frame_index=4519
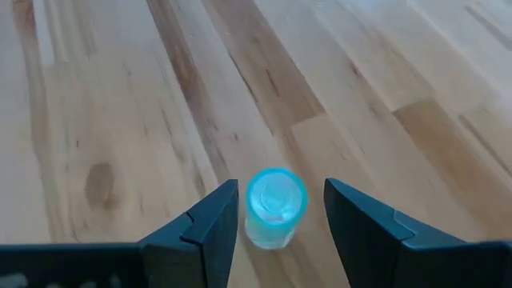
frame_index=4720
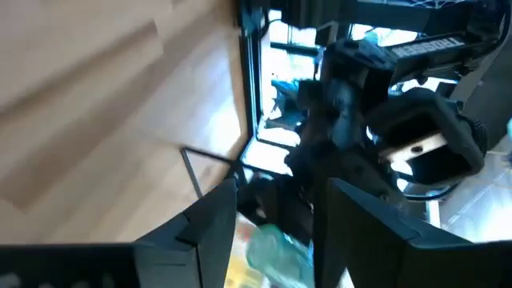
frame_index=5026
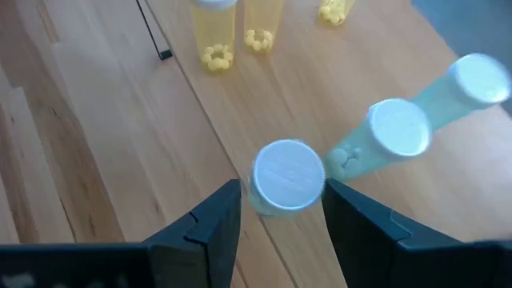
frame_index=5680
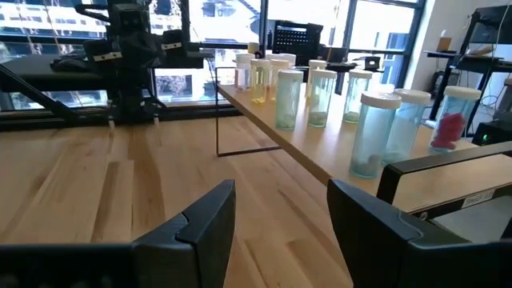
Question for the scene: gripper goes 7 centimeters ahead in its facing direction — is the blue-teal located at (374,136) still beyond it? Yes.
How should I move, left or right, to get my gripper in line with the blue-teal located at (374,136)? Pretty sure it's right.
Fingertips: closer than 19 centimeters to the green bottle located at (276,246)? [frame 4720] Yes.
